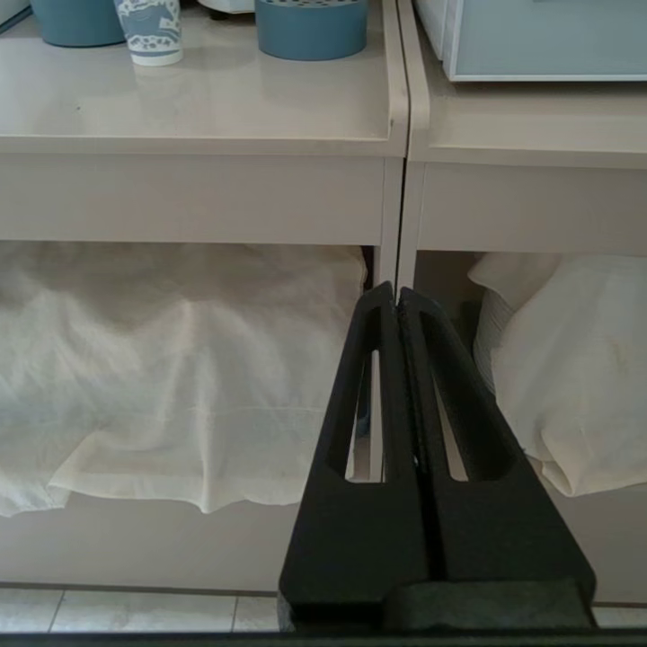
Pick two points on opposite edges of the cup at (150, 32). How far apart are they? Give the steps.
True size ≈ 5.4 cm
Endpoints: (124, 34), (180, 31)
Size in pixels = √((180 − 124)² + (34 − 31)²) = 56 px
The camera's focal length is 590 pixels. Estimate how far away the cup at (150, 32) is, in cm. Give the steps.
Distance = focal length × true size ÷ size in pixels = 590 × 5.4 ÷ 56 = 56.9 cm
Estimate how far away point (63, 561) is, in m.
0.982
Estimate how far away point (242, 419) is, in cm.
77.4
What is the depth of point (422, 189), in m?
0.489
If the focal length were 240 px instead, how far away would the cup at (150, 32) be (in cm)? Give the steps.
Distance = focal length × true size ÷ size in pixels = 240 × 5.4 ÷ 56 = 23.1 cm
